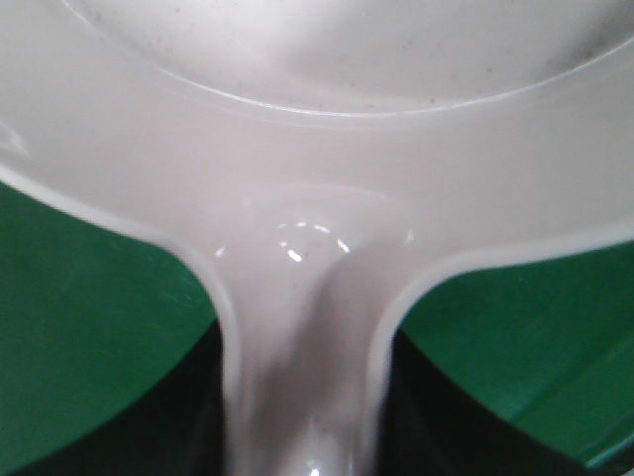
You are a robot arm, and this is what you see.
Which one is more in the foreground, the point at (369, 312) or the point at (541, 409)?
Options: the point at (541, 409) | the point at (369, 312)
the point at (369, 312)
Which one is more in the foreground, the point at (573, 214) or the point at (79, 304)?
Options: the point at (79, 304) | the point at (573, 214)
the point at (573, 214)
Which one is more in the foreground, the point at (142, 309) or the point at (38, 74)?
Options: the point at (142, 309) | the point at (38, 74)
the point at (38, 74)
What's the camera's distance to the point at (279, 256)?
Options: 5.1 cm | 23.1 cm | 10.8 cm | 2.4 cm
10.8 cm
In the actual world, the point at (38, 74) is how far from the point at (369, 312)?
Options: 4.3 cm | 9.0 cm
9.0 cm
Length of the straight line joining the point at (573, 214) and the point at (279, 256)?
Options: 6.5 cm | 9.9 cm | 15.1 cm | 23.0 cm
6.5 cm
